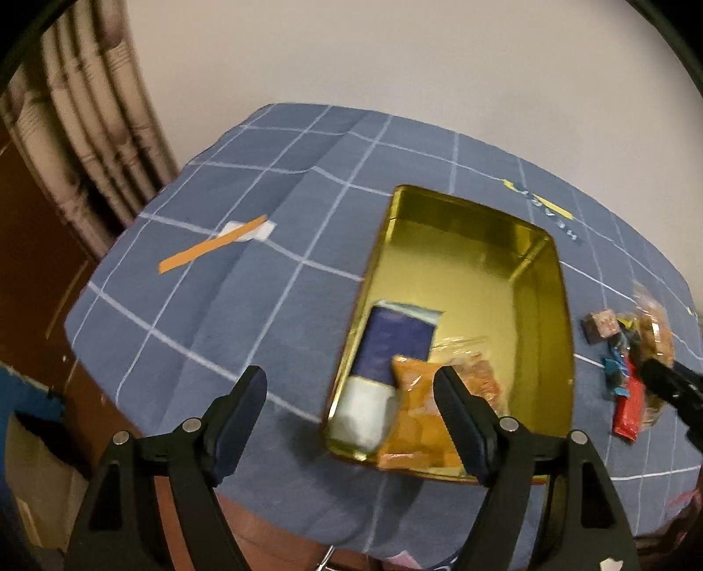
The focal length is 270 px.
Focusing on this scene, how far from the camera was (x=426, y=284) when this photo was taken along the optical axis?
0.798 ft

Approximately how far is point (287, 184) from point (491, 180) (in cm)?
29.3

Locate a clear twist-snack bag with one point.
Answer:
[478, 372]

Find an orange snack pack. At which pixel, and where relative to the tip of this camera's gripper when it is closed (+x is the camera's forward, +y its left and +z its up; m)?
(414,422), offset (0.022, -0.040, -0.042)

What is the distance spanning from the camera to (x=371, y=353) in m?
0.192

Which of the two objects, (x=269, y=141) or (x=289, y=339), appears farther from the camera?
(x=269, y=141)

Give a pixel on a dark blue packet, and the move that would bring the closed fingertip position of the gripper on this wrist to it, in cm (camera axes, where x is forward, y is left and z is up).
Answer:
[395, 342], offset (6.7, -3.4, 0.2)

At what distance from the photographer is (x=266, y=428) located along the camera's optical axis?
0.579 ft

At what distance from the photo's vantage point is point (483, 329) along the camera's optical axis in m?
0.222

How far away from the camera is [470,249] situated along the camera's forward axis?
266 mm

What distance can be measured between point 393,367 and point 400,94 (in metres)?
0.471

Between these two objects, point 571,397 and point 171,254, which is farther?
point 171,254

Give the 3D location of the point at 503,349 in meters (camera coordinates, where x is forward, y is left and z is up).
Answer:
(0.213, -0.137, -0.046)

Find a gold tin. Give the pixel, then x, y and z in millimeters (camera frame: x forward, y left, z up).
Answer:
(544, 272), at (227, -201, 27)

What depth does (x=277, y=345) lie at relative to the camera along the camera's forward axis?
0.683ft

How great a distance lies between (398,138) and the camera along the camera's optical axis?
38.1 centimetres

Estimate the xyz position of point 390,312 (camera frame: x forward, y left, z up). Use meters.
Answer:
(0.209, -0.031, -0.011)

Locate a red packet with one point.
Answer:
[626,408]

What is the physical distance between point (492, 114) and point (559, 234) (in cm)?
24.5

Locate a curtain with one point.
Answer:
[88,131]

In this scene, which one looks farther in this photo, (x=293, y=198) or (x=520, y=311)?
(x=293, y=198)

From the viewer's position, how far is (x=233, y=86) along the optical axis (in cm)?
45.0

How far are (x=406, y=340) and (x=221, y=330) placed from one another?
150mm
